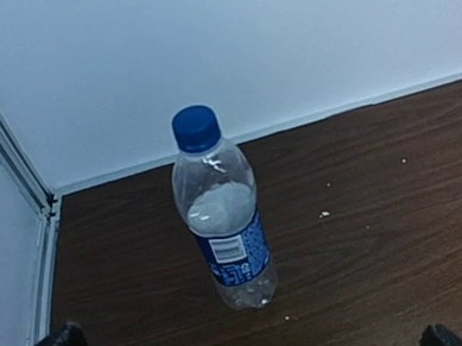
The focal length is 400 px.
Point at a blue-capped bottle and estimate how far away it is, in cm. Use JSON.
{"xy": [213, 177], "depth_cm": 27.5}
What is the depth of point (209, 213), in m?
0.287
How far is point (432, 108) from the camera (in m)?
0.585
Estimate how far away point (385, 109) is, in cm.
60.4
